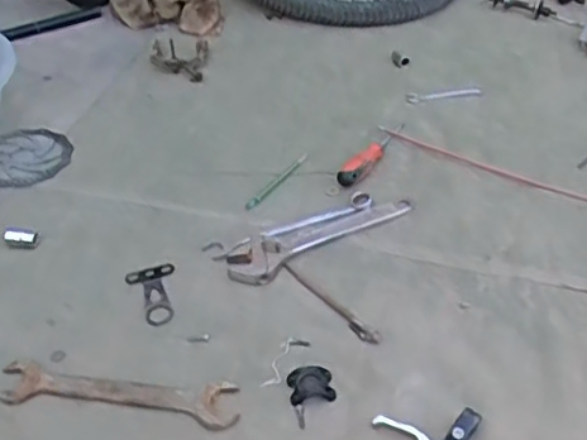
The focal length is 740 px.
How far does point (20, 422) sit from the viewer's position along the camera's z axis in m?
0.78

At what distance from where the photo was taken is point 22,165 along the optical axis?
44.56 inches

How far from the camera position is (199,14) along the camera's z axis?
58.54 inches

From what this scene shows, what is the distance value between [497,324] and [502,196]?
22.3cm

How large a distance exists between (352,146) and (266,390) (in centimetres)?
49.6

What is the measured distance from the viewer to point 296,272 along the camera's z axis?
3.136ft

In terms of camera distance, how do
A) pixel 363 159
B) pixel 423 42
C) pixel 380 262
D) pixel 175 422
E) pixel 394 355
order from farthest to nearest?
1. pixel 423 42
2. pixel 363 159
3. pixel 380 262
4. pixel 394 355
5. pixel 175 422

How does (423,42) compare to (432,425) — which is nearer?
(432,425)

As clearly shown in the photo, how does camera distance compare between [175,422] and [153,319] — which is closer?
[175,422]

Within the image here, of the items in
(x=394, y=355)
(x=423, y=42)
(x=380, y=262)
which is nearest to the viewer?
(x=394, y=355)

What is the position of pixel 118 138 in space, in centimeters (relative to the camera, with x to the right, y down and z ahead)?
(-28.6, -13.3, 120.6)

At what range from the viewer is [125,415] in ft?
2.58

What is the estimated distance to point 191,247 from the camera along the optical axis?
99.9 centimetres

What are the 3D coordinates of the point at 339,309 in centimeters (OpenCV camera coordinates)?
(5.7, 10.9, 90.5)

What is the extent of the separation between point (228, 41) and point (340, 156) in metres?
0.43

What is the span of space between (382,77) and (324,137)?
21.7 centimetres

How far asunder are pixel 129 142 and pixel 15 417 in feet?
1.74

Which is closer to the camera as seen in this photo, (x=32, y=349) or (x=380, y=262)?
(x=32, y=349)

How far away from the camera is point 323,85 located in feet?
4.43

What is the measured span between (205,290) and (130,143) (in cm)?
36.7

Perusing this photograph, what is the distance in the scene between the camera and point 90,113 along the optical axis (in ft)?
4.11

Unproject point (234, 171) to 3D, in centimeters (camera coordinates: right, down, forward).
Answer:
(-9.0, -7.5, 113.5)

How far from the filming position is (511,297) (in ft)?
3.07
